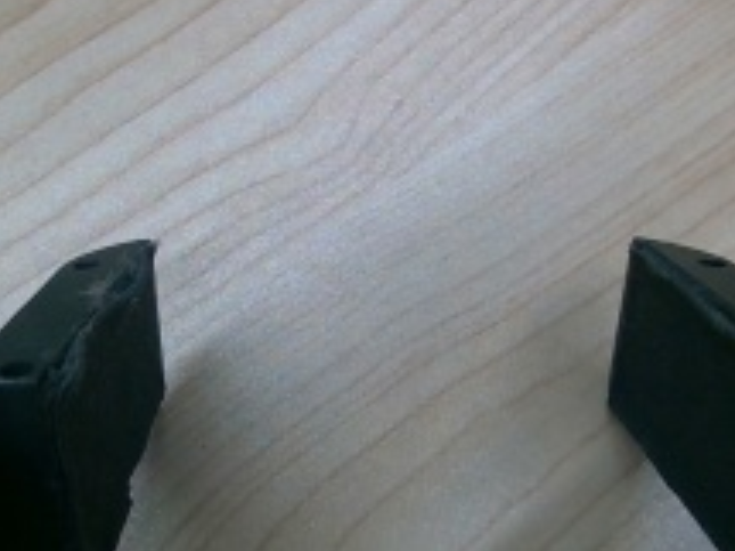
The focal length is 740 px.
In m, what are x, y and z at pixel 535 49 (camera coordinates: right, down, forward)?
(0.029, -0.039, 0.131)

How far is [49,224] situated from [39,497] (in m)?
0.068

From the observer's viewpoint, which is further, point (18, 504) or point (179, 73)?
point (179, 73)

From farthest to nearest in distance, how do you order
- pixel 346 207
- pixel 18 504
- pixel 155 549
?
pixel 346 207, pixel 155 549, pixel 18 504

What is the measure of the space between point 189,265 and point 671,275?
69mm

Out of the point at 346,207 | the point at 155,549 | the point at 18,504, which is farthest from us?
the point at 346,207

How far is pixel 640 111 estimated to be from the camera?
0.126 metres

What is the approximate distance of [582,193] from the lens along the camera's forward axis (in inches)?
4.69

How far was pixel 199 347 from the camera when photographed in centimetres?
10.8

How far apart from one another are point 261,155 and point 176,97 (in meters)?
0.019

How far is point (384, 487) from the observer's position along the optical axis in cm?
10.0

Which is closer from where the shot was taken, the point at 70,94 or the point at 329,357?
the point at 329,357

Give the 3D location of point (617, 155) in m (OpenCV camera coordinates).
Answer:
(0.040, -0.019, 0.122)

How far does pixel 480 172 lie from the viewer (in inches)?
4.75

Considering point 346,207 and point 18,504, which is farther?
point 346,207

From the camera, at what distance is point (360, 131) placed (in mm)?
124

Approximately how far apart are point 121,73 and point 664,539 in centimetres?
11.2

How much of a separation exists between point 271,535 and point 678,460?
0.170 feet

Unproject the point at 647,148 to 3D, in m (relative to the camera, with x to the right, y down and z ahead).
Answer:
(0.045, -0.020, 0.122)

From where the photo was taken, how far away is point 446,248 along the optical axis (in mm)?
115

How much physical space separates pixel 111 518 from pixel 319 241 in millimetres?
57

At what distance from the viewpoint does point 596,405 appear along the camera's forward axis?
10.5 cm

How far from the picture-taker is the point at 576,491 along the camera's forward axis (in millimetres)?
100
